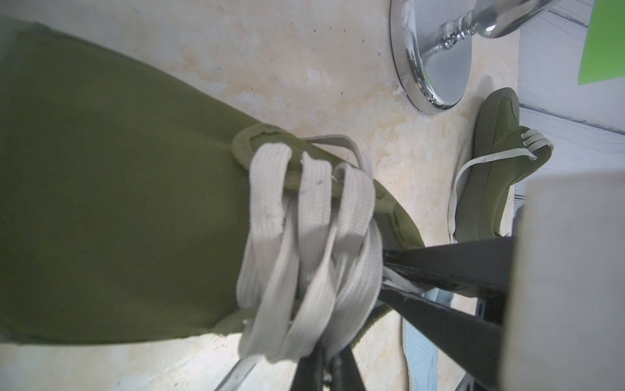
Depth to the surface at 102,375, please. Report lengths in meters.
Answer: 0.109 meters or so.
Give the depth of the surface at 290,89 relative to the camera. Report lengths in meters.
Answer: The depth is 0.162 meters.
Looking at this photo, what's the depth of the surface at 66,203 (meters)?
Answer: Estimated at 0.091 meters.
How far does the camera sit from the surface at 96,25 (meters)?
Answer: The camera is 0.101 meters from the surface at 96,25.
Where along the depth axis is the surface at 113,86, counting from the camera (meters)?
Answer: 0.103 meters.
